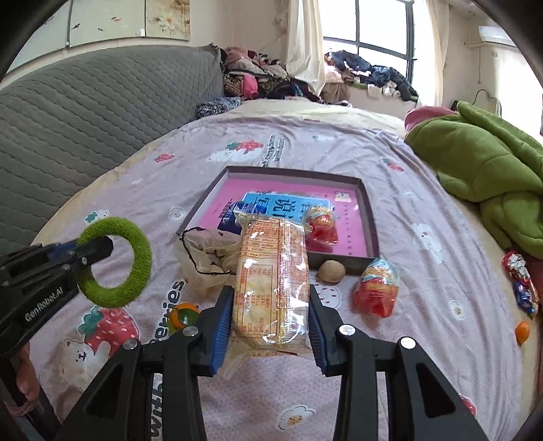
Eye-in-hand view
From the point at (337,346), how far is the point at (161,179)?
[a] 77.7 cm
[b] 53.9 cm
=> b
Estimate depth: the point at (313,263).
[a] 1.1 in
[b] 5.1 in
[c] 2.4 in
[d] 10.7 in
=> d
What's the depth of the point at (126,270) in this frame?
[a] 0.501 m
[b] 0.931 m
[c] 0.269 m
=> c
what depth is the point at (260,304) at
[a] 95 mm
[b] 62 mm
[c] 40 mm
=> a
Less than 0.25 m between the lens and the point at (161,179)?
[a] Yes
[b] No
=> b
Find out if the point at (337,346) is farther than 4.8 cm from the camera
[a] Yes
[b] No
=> a
